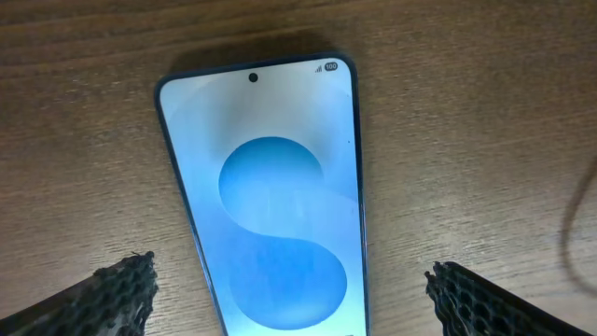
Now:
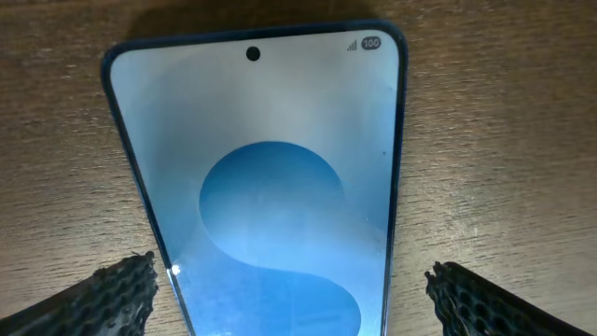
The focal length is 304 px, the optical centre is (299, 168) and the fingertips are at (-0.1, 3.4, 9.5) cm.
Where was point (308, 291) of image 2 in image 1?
[303, 255]
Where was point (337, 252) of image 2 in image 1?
[323, 221]
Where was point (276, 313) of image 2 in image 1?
[279, 275]
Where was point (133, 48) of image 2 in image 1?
[174, 78]
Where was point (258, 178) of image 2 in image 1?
[261, 164]
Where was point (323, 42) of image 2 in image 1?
[299, 67]
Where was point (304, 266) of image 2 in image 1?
[299, 233]
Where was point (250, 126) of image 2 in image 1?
[253, 127]
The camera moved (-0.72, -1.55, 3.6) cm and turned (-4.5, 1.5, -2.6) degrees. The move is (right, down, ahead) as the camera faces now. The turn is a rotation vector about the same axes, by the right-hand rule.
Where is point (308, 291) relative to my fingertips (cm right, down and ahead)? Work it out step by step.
Match in image 1: (303, 255)
Lens distortion: small
Without the rotation = (303, 255) rotated by (4.5, -1.5, 2.6) degrees = (292, 230)
Parallax in y = 230 − 291 = -61 px
Pixels from centre = 230 − 168 = 62 px
Depth = (focal length × move down − pixels from centre × move ahead) / parallax = (304 × (-1.55) − 62 × 3.6) / (-61) = (-471.2 − 223.2) / (-61) = -694.4 / (-61) = 11.4 cm
Right of the camera = (x − centre x) × depth / focal length = (308 − 299) × 11.4 / 304 = 0.3 cm
Down from the camera = (y − centre y) × depth / focal length = (291 − 168) × 11.4 / 304 = 4.6 cm
Offset = (right, down, depth) − fingertips = (0.3, 4.6, 11.4) − (-0.1, 3.4, 9.5) = (0.4, 1.2, 1.9) cm
If I closed now, would that point be between the fingertips? no
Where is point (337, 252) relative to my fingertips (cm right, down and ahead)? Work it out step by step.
Match in image 1: (323, 221)
Lens distortion: small
Without the rotation = (323, 221) rotated by (4.5, -1.5, 2.6) degrees = (313, 197)
Parallax in y = 197 − 252 = -55 px
Pixels from centre = 197 − 168 = 29 px
Depth = (focal length × move down − pixels from centre × move ahead) / parallax = (304 × (-1.55) − 29 × 3.6) / (-55) = (-471.2 − 104.4) / (-55) = -575.6 / (-55) = 10.5 cm
Right of the camera = (x − centre x) × depth / focal length = (337 − 299) × 10.5 / 304 = 1.3 cm
Down from the camera = (y − centre y) × depth / focal length = (252 − 168) × 10.5 / 304 = 2.9 cm
Offset = (right, down, depth) − fingertips = (1.3, 2.9, 10.5) − (-0.1, 3.4, 9.5) = (1.4, -0.5, 1.0) cm
If I closed now, would that point be between the fingertips? maybe
